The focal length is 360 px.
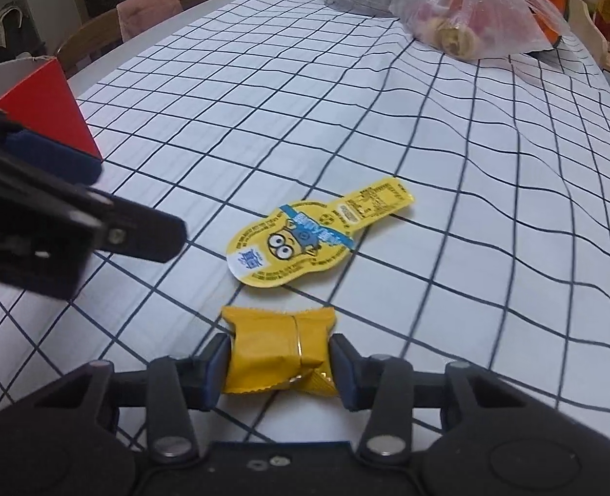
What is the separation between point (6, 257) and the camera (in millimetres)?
57

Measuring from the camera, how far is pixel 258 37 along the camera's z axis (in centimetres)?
43.8

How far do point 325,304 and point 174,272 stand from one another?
0.298 ft

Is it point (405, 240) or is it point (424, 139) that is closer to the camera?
point (405, 240)

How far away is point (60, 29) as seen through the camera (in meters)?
1.410

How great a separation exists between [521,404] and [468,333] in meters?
0.113

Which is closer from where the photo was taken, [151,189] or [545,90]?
[151,189]

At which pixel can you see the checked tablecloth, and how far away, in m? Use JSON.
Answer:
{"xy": [337, 119], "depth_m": 0.295}

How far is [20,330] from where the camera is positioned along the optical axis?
18.0 centimetres

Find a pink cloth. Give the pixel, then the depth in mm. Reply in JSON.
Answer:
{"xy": [147, 7], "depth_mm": 647}

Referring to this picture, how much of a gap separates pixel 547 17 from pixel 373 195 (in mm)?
388

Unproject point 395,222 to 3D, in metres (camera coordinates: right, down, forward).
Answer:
(0.056, -0.016, 0.222)

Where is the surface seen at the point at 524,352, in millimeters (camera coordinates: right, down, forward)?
(119, 55, 164)

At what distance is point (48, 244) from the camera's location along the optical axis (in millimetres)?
66

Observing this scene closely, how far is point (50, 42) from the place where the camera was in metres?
1.389

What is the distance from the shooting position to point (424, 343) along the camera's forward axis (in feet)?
0.566

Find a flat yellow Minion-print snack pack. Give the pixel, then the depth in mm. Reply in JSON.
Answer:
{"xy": [313, 237], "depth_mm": 206}

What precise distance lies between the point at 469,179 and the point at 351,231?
0.354 feet

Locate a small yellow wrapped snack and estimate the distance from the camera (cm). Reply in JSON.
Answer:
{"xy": [279, 348], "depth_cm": 13.3}

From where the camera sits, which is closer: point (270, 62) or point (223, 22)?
point (270, 62)

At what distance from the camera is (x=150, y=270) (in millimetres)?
208
